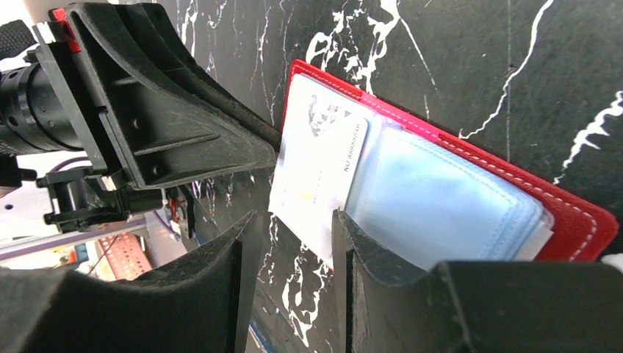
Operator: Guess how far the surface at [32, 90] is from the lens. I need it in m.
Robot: around 0.183 m
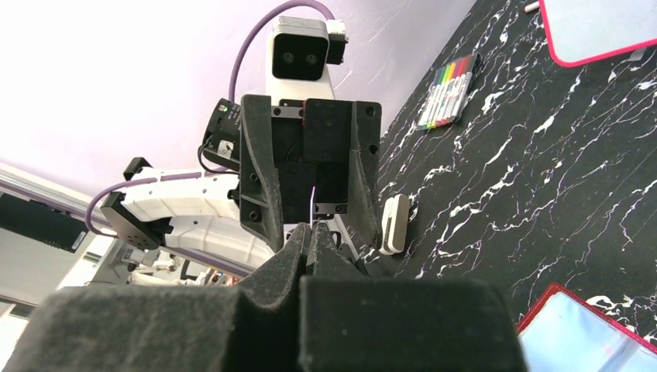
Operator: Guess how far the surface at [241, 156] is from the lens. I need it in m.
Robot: around 0.251 m
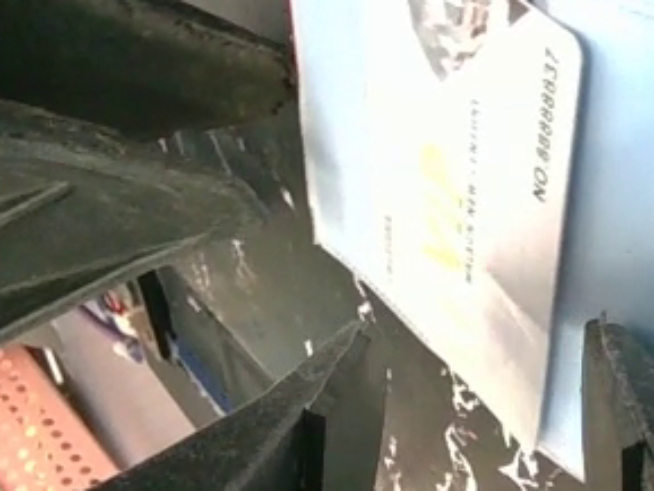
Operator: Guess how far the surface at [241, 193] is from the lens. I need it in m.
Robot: around 0.195 m
